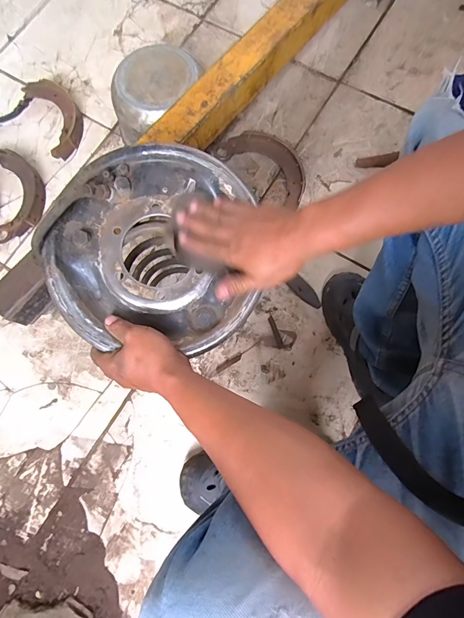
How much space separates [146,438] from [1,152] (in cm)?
70.6

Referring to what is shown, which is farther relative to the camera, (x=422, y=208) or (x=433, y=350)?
(x=433, y=350)

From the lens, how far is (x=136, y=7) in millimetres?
918

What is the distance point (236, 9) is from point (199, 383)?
1014 millimetres

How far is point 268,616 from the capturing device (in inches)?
8.84

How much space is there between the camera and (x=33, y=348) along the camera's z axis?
0.733 metres

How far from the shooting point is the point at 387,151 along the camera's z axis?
2.651 feet

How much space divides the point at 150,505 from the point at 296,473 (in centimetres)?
51.1

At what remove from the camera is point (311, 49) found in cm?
87.6

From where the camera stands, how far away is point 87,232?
1.432ft

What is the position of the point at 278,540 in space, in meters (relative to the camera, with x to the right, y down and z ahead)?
(0.033, 0.162, 0.246)

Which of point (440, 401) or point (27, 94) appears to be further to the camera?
point (27, 94)

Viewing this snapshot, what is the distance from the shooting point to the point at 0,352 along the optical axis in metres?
0.728

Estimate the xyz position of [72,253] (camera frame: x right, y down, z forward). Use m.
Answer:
(-0.196, -0.068, 0.436)

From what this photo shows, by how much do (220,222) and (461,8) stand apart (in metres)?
1.012

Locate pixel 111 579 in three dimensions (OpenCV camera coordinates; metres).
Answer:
(-0.217, 0.488, 0.638)

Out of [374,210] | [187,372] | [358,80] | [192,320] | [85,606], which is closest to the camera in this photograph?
[374,210]

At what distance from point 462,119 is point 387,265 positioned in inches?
7.66

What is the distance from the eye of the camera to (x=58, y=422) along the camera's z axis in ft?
2.289

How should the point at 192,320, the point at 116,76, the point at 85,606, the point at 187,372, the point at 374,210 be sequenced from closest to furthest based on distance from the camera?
1. the point at 374,210
2. the point at 187,372
3. the point at 192,320
4. the point at 85,606
5. the point at 116,76

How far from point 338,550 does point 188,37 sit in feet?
3.648

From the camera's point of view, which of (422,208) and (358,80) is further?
(358,80)

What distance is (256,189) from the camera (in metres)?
0.803
